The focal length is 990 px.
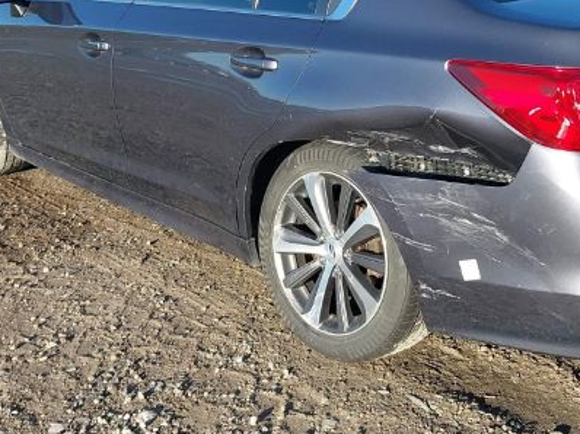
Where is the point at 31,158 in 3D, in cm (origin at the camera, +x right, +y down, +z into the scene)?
(-125, -29, 496)

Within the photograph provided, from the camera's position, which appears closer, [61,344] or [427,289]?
[427,289]

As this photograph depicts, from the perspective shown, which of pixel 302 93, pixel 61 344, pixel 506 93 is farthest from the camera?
pixel 61 344

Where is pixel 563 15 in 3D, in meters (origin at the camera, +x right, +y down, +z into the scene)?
(0.77, -0.57, 2.68)

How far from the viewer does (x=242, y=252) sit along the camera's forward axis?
3681 millimetres

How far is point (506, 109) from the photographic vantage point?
261 cm

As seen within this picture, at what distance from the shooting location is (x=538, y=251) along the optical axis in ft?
8.70

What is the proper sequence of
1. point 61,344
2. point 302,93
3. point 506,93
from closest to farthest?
point 506,93 < point 302,93 < point 61,344

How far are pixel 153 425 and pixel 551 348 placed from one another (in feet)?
4.18

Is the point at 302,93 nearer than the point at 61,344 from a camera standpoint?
Yes

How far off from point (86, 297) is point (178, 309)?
0.43m

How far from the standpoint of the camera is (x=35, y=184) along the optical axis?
5.51 metres

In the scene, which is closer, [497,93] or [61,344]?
[497,93]

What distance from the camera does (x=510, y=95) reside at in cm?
260

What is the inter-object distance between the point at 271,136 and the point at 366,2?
0.55 meters

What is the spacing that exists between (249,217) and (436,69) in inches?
42.2

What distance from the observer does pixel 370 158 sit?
2.98 metres

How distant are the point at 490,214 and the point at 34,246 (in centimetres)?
262

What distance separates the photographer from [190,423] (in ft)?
10.6

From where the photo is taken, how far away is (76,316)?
4.00m

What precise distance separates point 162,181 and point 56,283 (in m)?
0.72

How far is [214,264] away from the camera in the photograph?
4.34m

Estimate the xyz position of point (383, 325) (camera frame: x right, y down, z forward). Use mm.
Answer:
(297, 340, 3137)
